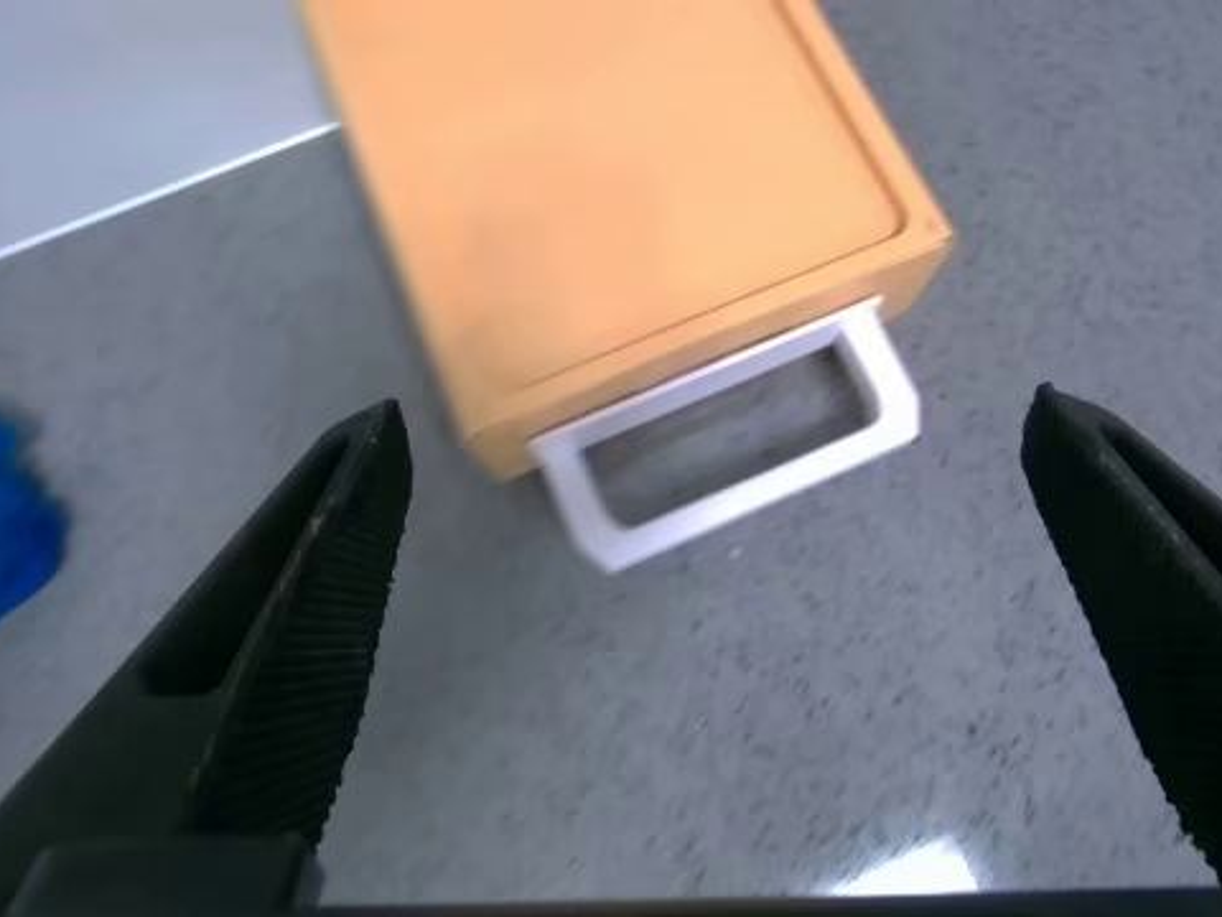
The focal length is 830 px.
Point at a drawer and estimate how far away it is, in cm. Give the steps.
Position in the image: (614, 177)
Edge pixels: (408, 306), (884, 118)
Size in the image = sqrt((884 - 408)**2 + (306 - 118)**2) = 512 px
Actual size ~ 19.7 cm
Distance = focal length * actual size / size in the image = 830 * 19.7 / 512 = 31.9 cm
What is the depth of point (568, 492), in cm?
31.6
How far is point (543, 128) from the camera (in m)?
0.326
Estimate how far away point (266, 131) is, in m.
0.399
